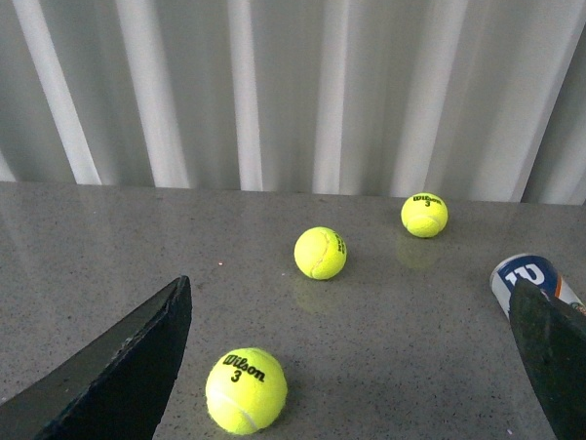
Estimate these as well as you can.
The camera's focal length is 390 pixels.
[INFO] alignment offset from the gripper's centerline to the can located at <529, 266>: right by 21 centimeters, down by 17 centimeters
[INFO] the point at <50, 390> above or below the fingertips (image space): below
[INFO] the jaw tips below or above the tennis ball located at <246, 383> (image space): above
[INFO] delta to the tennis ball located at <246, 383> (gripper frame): left by 6 centimeters, down by 20 centimeters, forward by 12 centimeters
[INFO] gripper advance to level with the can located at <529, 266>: 23 centimeters
